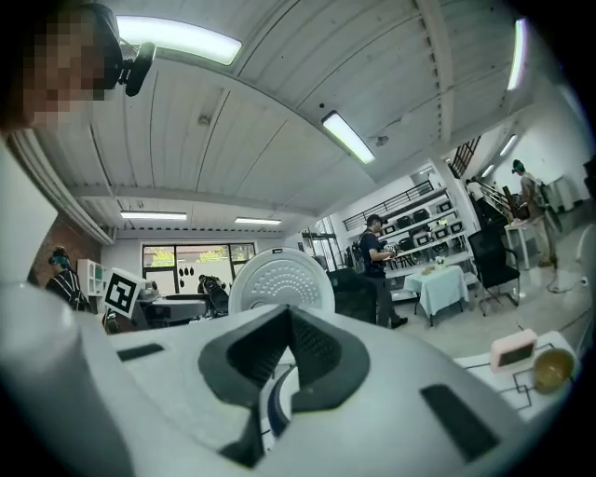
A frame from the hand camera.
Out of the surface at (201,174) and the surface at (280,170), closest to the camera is the surface at (201,174).
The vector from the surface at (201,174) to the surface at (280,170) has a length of 4 ft.
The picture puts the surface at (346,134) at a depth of 4 ft.
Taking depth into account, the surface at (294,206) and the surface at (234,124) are 8 ft apart.
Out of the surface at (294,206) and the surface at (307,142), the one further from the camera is the surface at (294,206).
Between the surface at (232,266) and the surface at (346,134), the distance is 15 ft.
